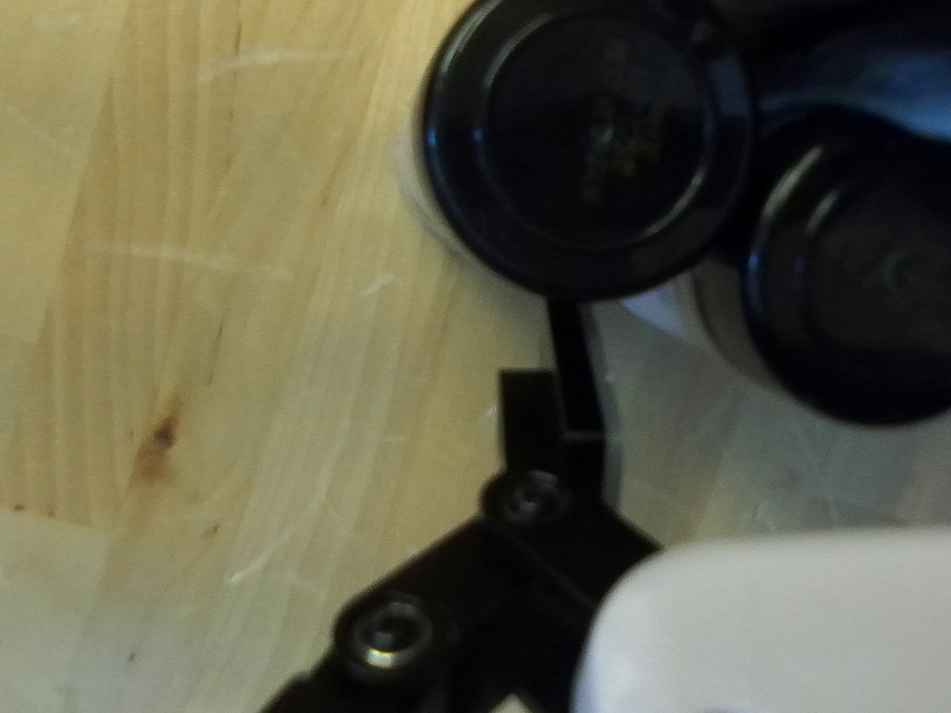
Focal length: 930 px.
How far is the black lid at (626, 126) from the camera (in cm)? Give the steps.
Physical span ~ 4.3 cm
Edges: (421, 126), (751, 126)
Span in pixels = 751 - 421 = 330 px
Distance from the camera = focal length * physical span / span in pixels = 930 * 4.3 / 330 = 12.1 cm
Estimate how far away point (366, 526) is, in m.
0.237
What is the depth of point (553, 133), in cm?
11.8
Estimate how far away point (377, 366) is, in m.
0.231
